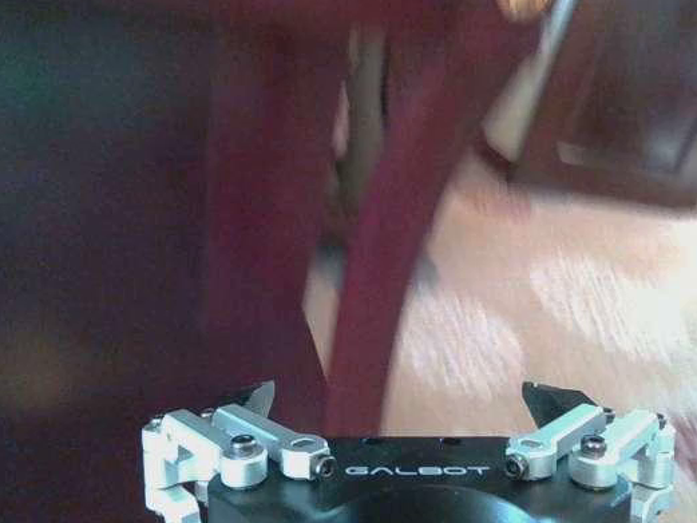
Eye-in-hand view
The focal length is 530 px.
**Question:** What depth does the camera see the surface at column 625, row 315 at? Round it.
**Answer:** 1.4 m

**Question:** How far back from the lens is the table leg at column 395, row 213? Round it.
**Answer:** 0.5 m

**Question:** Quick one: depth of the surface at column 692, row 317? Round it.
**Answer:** 1.4 m

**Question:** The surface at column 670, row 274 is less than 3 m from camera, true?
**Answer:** yes

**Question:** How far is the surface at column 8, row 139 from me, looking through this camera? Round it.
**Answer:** 0.6 m

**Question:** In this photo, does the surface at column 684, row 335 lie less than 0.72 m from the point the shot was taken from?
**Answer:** no

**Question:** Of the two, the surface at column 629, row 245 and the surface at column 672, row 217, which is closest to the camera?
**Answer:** the surface at column 629, row 245

